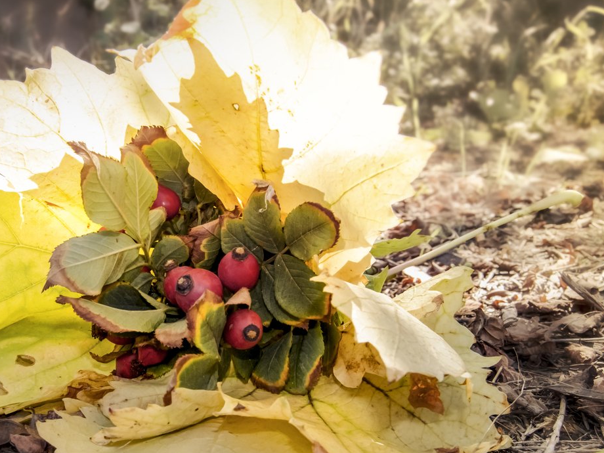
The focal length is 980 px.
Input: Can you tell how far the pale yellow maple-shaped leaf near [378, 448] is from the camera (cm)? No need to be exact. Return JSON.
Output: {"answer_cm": 45}
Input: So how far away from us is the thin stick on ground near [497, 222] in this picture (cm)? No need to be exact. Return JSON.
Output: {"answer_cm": 50}
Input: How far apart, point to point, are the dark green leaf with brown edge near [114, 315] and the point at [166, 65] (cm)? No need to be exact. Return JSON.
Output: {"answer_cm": 12}
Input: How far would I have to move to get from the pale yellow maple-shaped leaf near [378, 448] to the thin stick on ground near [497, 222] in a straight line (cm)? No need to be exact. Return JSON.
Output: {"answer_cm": 14}
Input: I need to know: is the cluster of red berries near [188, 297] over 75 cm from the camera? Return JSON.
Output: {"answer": false}
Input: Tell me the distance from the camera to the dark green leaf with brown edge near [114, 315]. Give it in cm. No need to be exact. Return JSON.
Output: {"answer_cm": 45}
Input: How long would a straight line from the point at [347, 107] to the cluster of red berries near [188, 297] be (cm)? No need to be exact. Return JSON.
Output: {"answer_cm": 11}
